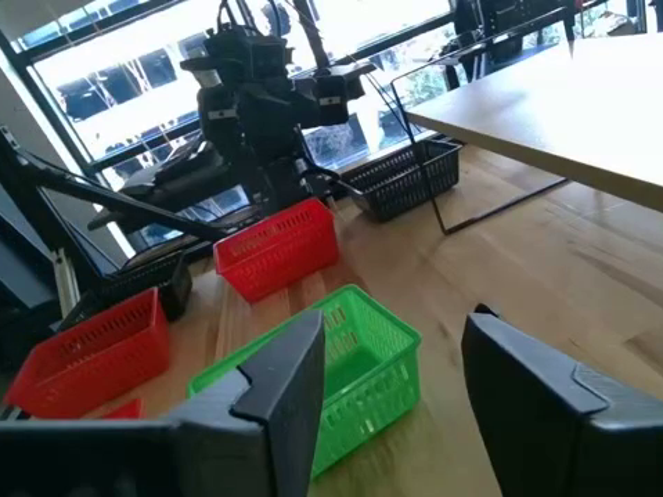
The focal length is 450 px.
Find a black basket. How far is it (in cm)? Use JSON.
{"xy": [393, 194], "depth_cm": 60.8}
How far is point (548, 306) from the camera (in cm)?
36.0
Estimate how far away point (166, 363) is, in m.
0.482
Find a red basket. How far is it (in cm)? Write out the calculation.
Pixel: (283, 248)
Edge pixels: (225, 277), (332, 225)
Apparent span = sqrt((332 - 225)^2 + (277 - 225)^2) = 119 px
Physical span: about 14.1 cm
Depth = focal length * physical span / apparent span = 450 * 14.1 / 119 = 53.3 cm
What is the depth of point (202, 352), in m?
0.484
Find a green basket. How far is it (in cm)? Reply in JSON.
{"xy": [371, 375], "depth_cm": 28.3}
